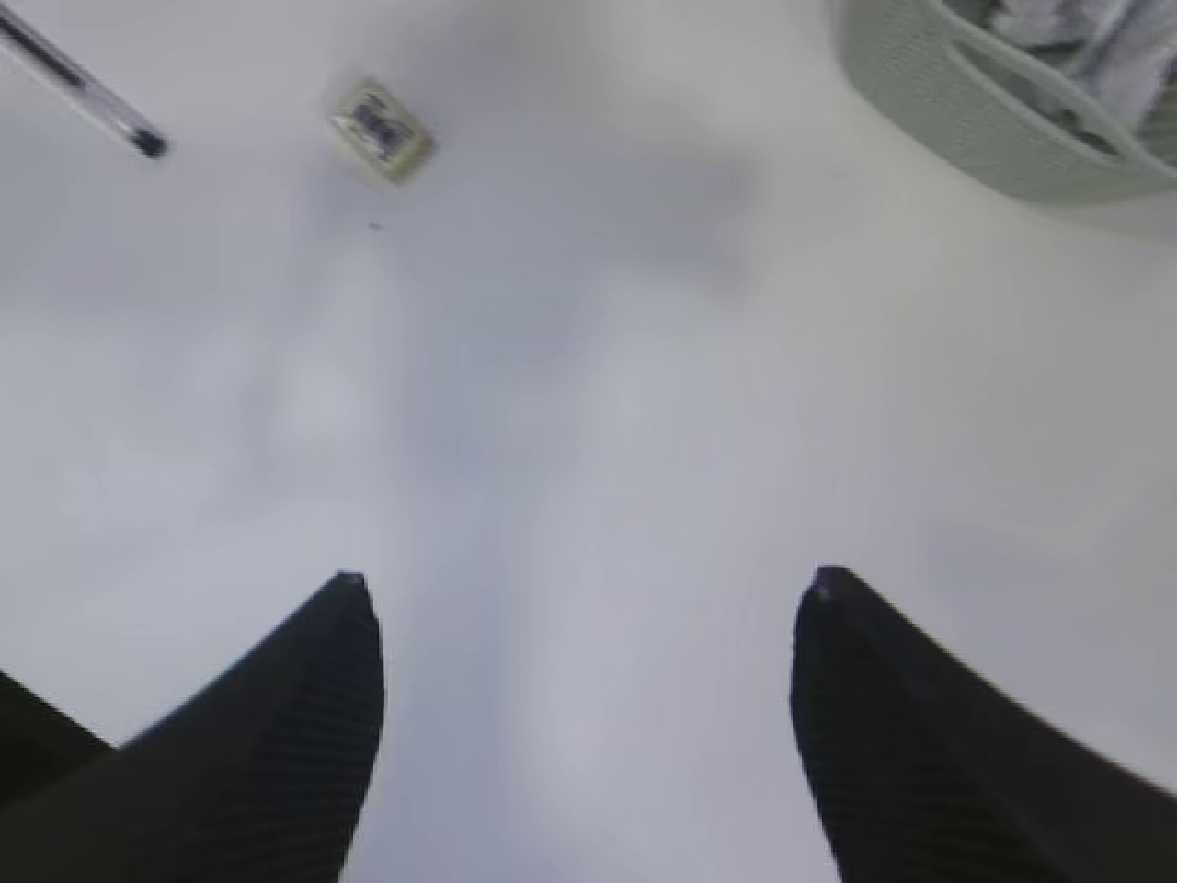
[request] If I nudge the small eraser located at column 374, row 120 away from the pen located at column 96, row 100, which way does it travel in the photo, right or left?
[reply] right
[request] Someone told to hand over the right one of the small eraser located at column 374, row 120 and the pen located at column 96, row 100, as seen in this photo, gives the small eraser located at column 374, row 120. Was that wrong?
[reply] no
